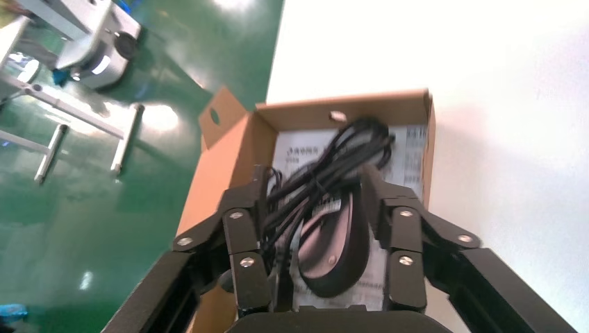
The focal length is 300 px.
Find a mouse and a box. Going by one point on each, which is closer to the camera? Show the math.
Mouse: pixel (334, 243), depth ≈ 24.1 cm
Box: pixel (239, 132), depth ≈ 33.5 cm
Depths: 24.1 < 33.5
Closer: mouse
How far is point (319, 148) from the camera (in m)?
0.322
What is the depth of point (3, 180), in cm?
242.2
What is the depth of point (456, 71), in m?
0.282
